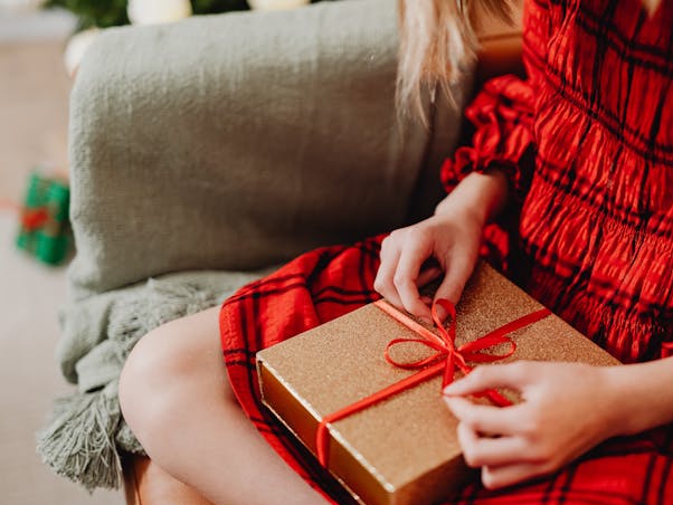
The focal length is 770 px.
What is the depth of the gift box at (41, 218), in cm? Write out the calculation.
Opposite edges: (55, 176), (40, 262)
True span: about 16.7 cm
Span in the image = sqrt((55 - 40)^2 + (262 - 176)^2) = 87 px
Depth = focal length * true span / span in the image = 770 * 16.7 / 87 = 147.8 cm
